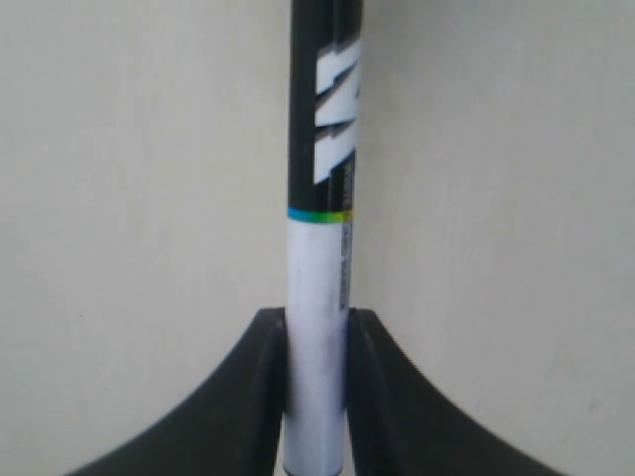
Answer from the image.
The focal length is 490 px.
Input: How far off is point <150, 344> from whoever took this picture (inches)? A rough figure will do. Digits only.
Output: 9
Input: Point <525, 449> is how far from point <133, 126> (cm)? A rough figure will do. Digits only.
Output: 18
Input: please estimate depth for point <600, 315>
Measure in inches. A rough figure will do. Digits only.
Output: 5
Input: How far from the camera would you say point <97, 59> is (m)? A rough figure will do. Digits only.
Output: 0.17
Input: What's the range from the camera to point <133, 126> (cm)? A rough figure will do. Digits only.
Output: 18
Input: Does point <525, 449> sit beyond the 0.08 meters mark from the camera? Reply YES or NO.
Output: YES
